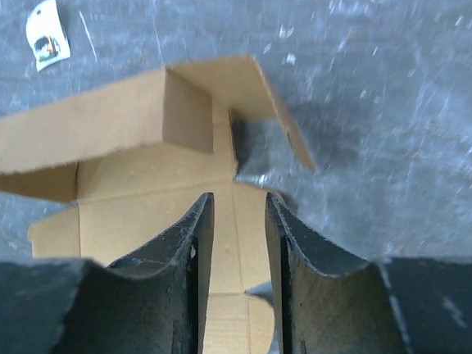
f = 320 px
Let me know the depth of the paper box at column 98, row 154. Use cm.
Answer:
19.6 centimetres or so.
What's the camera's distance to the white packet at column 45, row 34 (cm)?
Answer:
It's roughly 35.4 centimetres from the lens.
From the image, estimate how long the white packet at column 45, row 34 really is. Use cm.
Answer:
Somewhere around 6.8 centimetres.
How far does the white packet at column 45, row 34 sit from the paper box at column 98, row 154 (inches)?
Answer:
Roughly 9.8 inches.
